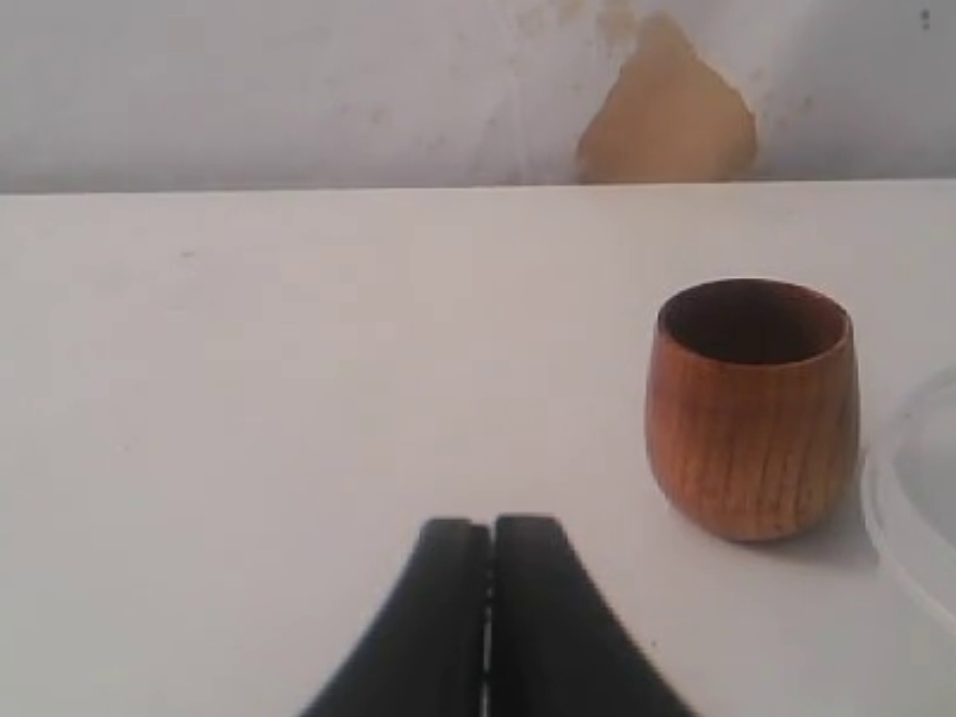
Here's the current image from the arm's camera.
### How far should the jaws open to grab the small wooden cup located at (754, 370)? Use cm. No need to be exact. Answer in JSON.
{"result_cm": 7}

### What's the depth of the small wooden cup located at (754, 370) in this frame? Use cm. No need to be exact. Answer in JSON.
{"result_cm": 38}

